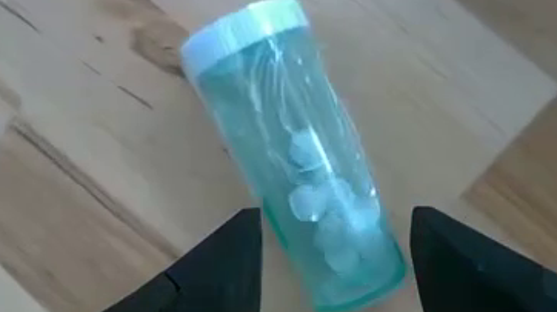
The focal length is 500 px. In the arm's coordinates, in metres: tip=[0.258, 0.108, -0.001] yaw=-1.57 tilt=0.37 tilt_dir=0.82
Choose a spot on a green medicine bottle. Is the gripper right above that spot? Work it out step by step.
Green medicine bottle: pixel (296, 217)
Spot straight below the gripper: (346, 225)
Gap right in the image ≈ -0.011 m
Gap up in the image ≈ 0.003 m
Image right, in the arm's axes = (cos(yaw), sin(yaw)) = (cos(-1.57), sin(-1.57)) = (0.001, -1.000)
Image up, in the arm's axes = (-sin(yaw), cos(yaw)) = (1.000, 0.001)
Move = gap right × image right + gap up × image up = -0.011 × (0.001, -1.000) + 0.003 × (1.000, 0.001) = (0.003, 0.011) m
Goal = tip + move = (0.258, 0.108) + (0.003, 0.011) = (0.261, 0.119) m
Distance to move = √(0.003² + 0.011²) = 0.011 m
Lined up (within 0.02 m)? 0.011 < 0.02, so yes
